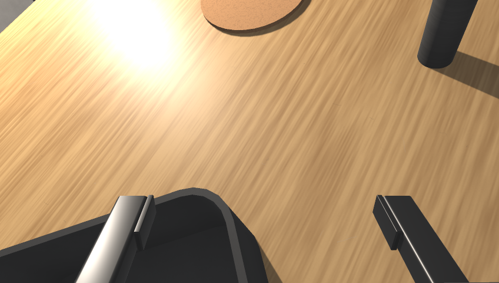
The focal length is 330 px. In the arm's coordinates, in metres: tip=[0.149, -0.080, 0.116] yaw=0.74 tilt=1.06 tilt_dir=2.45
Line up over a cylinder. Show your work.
Cylinder: pixel (444, 32)
Going straight down, the gripper lands at: (287, 241)
Offset right in the picture ≈ 0.108 m
Offset up in the picture ≈ 0.113 m
Picture right, in the arm's axes = (cos(yaw), sin(yaw)) = (cos(0.74), sin(0.74)) = (0.738, 0.674)
Picture up, in the arm's axes = (-sin(yaw), cos(yaw)) = (-0.674, 0.738)
Move = offset right * picture right + offset up * picture up = 0.108 * (0.738, 0.674) + 0.113 * (-0.674, 0.738) = (0.004, 0.156) m
Target = tip + move = (0.149, -0.080) + (0.004, 0.156) = (0.153, 0.076) m
Length of the move = sqrt(0.004^2 + 0.156^2) = 0.156 m
Lined up before moving (within 0.02 m)? 0.156 >= 0.02, so no
